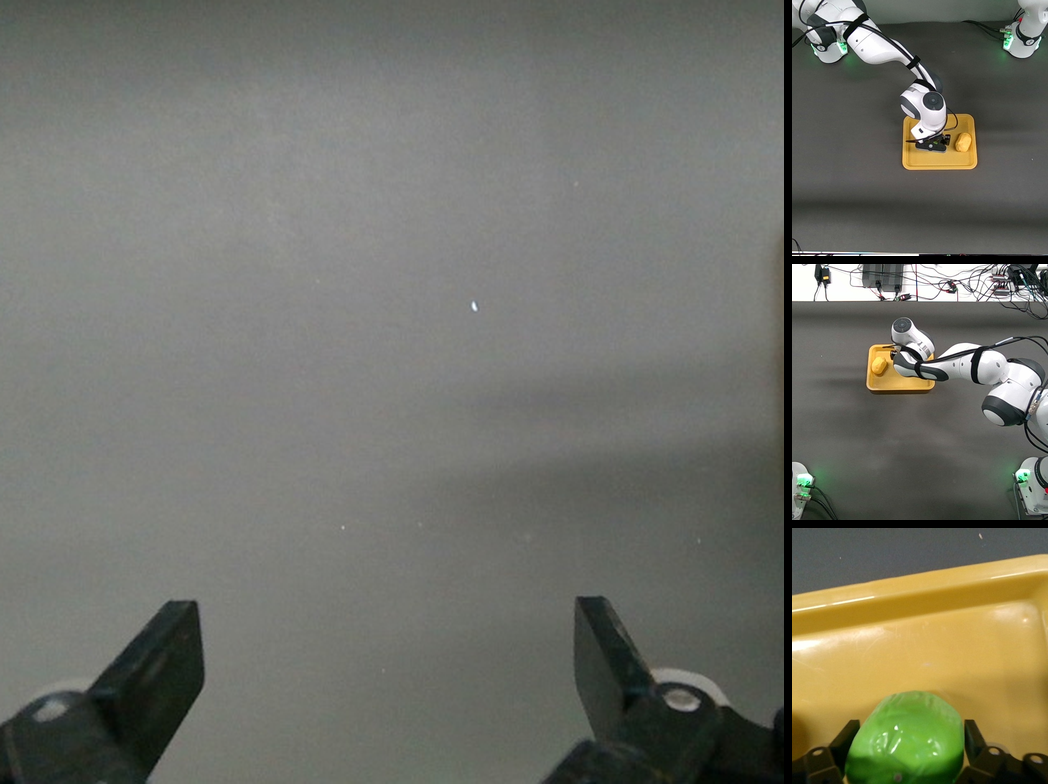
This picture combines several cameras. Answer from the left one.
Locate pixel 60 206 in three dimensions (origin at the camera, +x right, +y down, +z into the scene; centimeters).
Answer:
(-26.3, -14.7, 52.1)

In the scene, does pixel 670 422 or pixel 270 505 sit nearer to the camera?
pixel 670 422

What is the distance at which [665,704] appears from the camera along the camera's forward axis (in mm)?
101

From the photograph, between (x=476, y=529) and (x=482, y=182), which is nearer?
(x=482, y=182)

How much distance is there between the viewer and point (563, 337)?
0.508 metres

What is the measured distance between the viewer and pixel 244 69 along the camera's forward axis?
48.8 cm

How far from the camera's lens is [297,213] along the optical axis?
506 millimetres

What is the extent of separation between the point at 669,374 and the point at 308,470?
1.018ft

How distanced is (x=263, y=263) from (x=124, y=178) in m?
0.126

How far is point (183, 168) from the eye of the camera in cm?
50.7

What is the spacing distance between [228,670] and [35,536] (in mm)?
211

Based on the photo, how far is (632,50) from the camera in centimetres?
46.2

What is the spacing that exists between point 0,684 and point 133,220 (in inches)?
17.95

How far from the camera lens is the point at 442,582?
0.560 m

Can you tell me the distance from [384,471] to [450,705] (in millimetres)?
235

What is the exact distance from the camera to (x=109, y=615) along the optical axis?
1.948ft

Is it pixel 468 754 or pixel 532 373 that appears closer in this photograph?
pixel 532 373

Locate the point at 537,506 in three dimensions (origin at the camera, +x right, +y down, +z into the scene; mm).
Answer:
(125, 98, 539)

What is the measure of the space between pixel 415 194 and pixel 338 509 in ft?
0.882

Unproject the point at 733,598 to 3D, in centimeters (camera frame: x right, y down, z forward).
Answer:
(30.1, 18.2, 54.1)

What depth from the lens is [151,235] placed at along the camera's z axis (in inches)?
20.44
